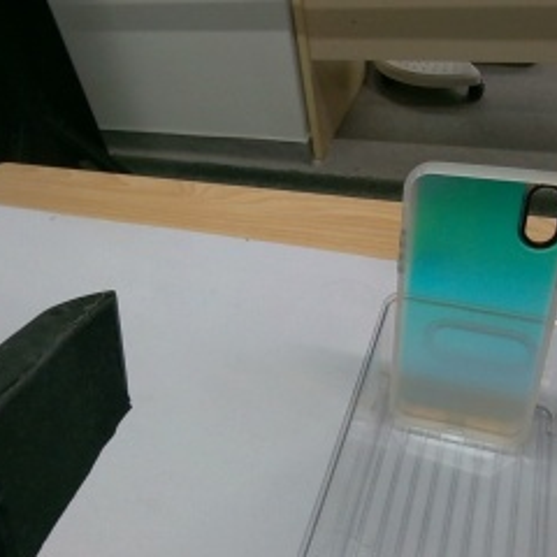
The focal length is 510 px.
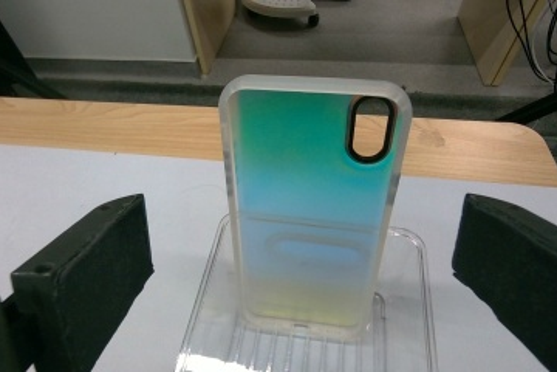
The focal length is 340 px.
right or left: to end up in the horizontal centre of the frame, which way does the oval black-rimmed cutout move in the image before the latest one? Left.
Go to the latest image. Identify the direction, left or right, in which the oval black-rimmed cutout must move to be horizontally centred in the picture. Left.
